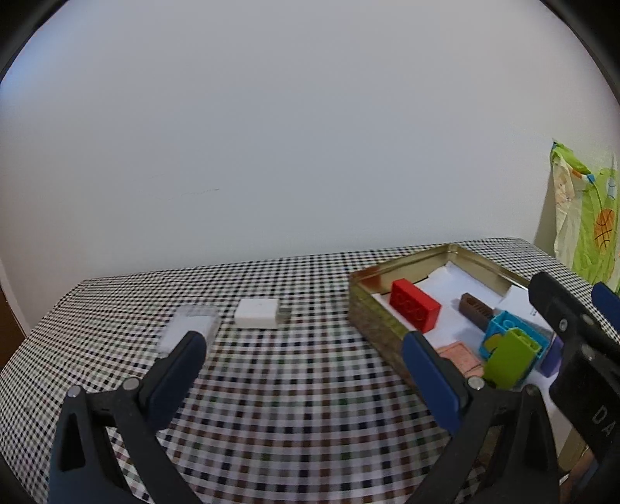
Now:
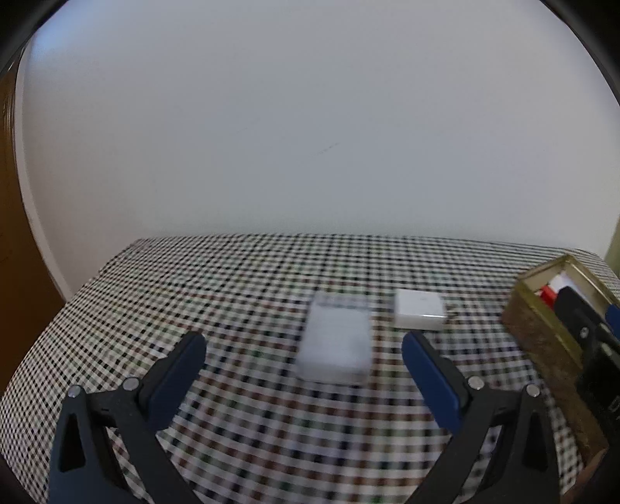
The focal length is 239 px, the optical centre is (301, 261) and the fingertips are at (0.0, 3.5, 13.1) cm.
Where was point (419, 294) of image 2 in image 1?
[258, 301]
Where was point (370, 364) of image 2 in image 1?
[210, 353]
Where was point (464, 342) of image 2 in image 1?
[298, 336]
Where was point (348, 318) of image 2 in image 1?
[198, 322]
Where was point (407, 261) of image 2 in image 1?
[273, 278]
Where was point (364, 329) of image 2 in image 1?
[207, 329]
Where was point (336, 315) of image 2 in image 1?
[190, 320]
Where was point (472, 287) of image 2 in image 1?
[328, 292]
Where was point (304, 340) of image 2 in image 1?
[165, 337]
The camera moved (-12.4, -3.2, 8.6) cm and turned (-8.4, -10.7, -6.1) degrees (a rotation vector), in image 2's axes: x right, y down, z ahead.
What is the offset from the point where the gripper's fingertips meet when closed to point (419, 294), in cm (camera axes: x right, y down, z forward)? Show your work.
Same point in image 1: (258, 301)
Lens distortion: too large to triangulate
Estimated depth ≈ 24.1 cm
Right of the camera ≈ 13.1 cm
Down from the camera ≈ 3.7 cm
From the fingertips = (right, down, depth) - fingertips = (13.1, 3.7, 24.1) - (0.0, 3.5, 13.1) = (13.1, 0.2, 11.0) cm
Would closing now pinch that exact spot? no
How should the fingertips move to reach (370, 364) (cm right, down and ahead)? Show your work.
Same point in image 1: (210, 353)
Lens distortion: too large to triangulate
Estimated depth ≈ 16.5 cm
Right of the camera ≈ 5.2 cm
Down from the camera ≈ 7.9 cm
From the fingertips = (right, down, depth) - fingertips = (5.2, 7.9, 16.5) - (0.0, 3.5, 13.1) = (5.2, 4.4, 3.4) cm
Would closing now pinch that exact spot? no
